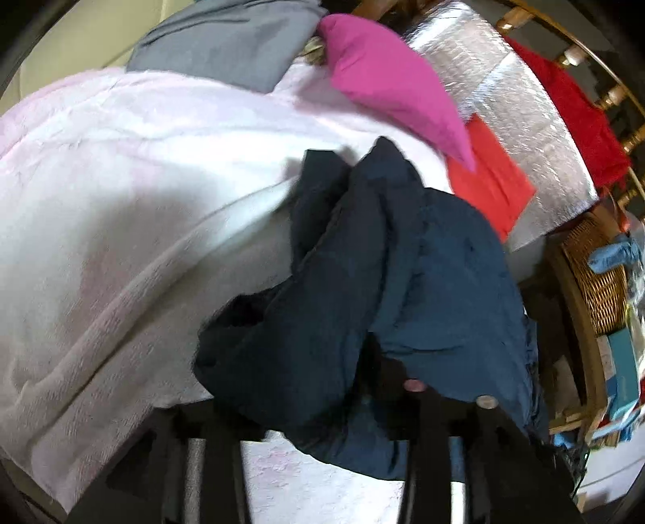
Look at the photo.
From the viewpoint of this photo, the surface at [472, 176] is 631 millimetres away.
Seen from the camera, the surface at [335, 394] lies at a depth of 88 millimetres.
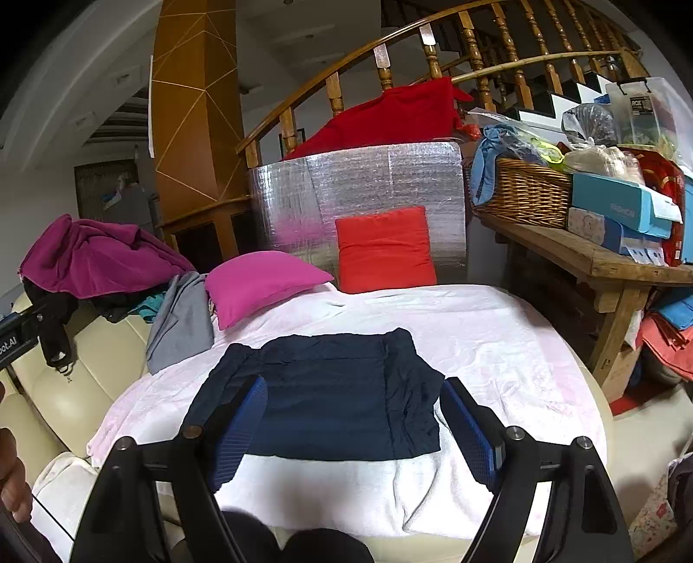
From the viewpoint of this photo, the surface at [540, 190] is 604 millimetres away.
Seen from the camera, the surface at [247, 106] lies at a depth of 3160 millimetres.
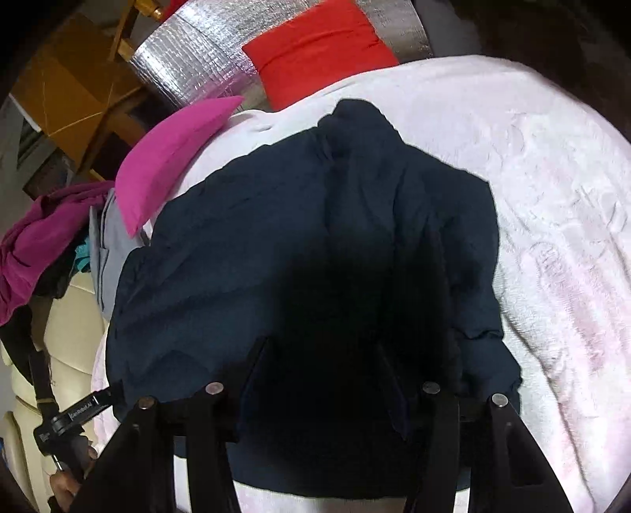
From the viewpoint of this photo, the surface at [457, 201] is 124 millimetres away.
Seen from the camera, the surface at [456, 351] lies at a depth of 91 millimetres.
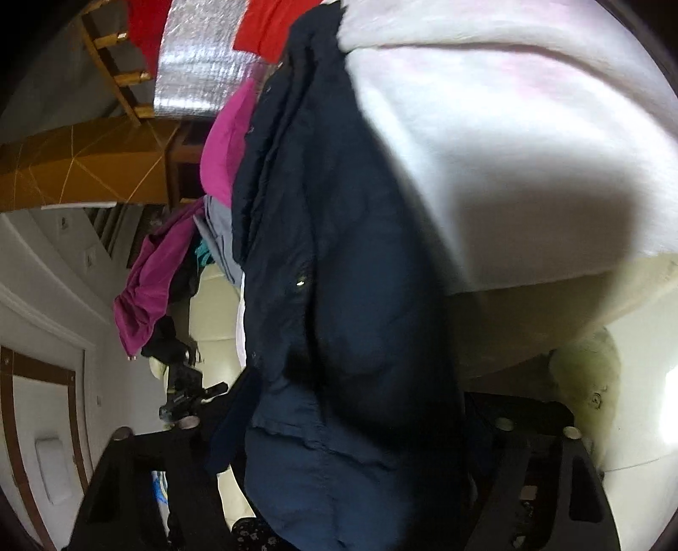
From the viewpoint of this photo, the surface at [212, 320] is 877 millimetres away.
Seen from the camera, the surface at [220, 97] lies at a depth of 795 millimetres.
